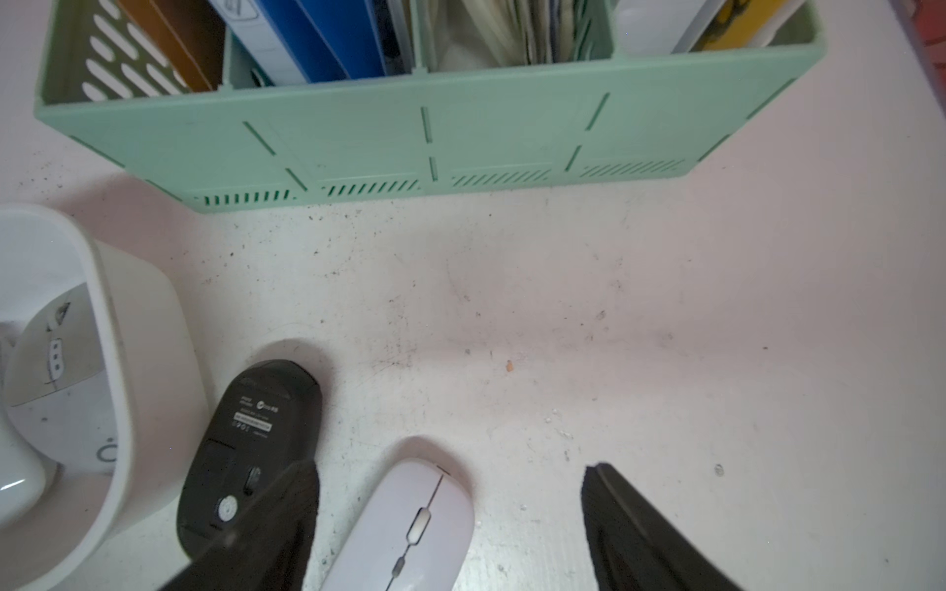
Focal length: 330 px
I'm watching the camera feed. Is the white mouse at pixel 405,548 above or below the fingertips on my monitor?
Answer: Below.
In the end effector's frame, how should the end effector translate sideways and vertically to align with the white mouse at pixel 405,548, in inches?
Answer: Left by 1.1 in and down by 4.0 in.
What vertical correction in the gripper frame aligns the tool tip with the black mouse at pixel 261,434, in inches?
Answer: Down by 2.0 in.
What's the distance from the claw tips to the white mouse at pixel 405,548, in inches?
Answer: Approx. 4.4 in.
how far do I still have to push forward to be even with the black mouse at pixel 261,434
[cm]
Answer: Approx. 6.1 cm.
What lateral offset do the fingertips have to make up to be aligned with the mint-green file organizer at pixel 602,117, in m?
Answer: Right by 0.070 m.
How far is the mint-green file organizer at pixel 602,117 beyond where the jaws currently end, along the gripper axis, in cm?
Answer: Approx. 11.8 cm.
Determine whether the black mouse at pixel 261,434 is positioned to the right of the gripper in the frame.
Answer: No.
